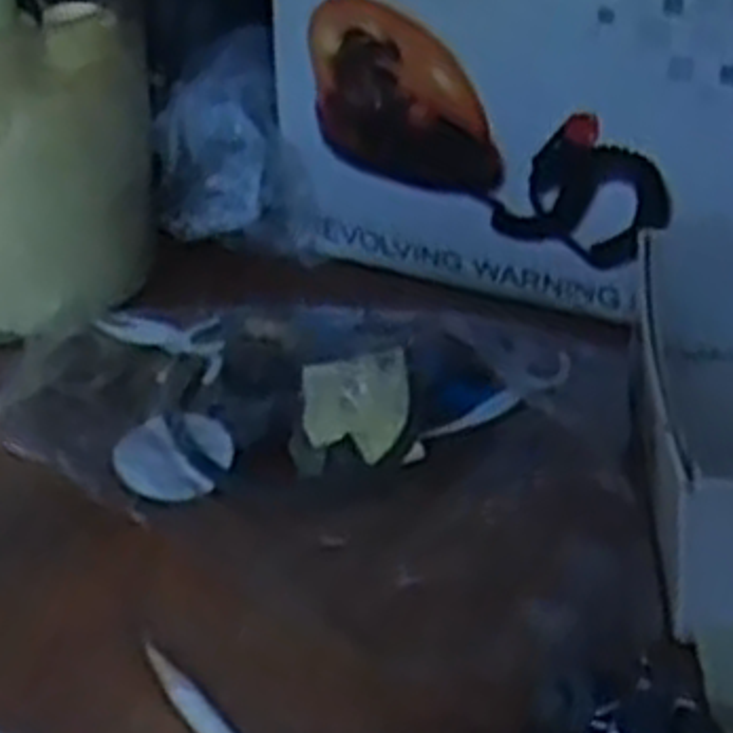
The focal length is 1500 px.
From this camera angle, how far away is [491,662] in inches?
16.29

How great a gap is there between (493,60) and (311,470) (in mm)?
161

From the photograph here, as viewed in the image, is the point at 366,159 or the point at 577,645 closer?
the point at 577,645

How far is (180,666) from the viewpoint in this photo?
42.7 cm

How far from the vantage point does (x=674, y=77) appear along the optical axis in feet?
1.663

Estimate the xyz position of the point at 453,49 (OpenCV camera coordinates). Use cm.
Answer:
(3.1, -11.5, 53.6)

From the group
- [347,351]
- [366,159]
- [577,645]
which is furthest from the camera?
[366,159]

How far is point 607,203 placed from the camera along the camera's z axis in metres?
0.546

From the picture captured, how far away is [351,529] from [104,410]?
0.088 meters

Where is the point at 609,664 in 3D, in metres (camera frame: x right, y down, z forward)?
(0.066, 0.081, 0.410)

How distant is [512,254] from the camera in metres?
0.578

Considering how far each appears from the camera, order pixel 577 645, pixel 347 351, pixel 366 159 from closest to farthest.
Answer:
pixel 577 645 < pixel 347 351 < pixel 366 159

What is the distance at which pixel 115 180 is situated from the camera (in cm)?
56.1

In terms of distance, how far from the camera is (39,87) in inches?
21.24

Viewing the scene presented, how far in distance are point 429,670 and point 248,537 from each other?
0.082 metres

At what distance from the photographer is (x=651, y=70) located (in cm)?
50.7

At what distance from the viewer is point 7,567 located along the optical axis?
458 millimetres

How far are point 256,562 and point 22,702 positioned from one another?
8.1 centimetres

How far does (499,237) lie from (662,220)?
0.217ft

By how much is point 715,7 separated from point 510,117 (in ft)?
0.294

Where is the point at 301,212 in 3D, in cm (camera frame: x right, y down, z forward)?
(-2.7, -6.4, 61.6)

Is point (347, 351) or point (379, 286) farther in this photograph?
point (379, 286)
